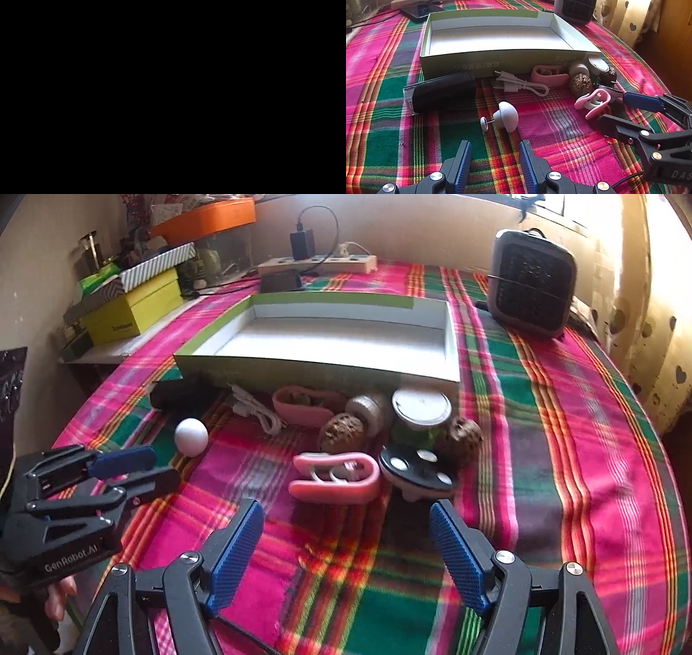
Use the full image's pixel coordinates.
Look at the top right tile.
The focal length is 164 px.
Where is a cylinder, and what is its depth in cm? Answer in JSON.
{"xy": [442, 93], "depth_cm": 13.5}
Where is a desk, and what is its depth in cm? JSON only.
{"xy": [362, 135], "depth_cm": 11.9}
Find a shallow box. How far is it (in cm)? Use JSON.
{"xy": [508, 56], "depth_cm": 16.5}
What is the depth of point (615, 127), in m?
0.11
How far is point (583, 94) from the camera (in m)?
0.17
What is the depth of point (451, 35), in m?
0.24
